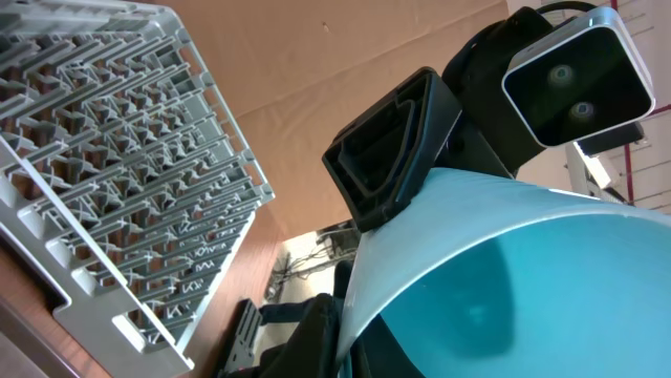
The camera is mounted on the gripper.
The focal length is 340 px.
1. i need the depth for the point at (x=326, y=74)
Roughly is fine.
87 centimetres
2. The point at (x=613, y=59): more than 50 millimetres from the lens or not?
yes
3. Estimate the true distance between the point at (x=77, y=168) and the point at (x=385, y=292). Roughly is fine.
53 centimetres
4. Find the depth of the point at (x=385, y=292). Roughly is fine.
6 centimetres
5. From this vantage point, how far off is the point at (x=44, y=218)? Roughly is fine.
34 centimetres
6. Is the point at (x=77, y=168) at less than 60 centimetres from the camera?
yes
